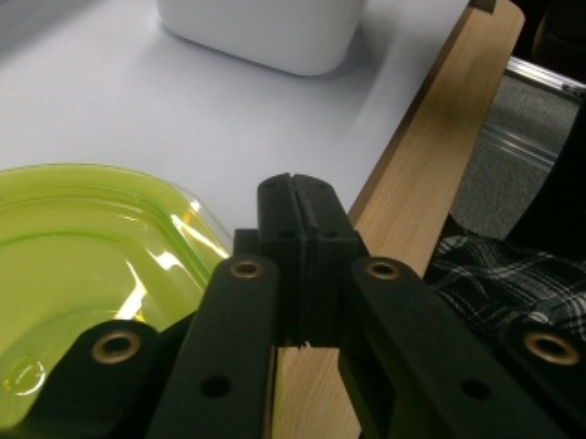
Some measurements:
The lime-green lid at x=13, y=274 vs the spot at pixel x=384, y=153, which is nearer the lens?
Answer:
The lime-green lid at x=13, y=274 sits closer.
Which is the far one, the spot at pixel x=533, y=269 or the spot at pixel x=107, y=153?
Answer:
It's the spot at pixel x=533, y=269.
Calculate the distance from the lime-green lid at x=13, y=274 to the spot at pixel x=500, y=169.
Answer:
Around 117.7 centimetres, point to point.
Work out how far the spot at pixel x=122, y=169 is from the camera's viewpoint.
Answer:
17.4 centimetres.
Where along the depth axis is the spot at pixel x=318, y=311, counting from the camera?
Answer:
I'd estimate 8.9 centimetres.
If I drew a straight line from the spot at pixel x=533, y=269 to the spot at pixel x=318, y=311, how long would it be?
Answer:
22.9 centimetres or so.
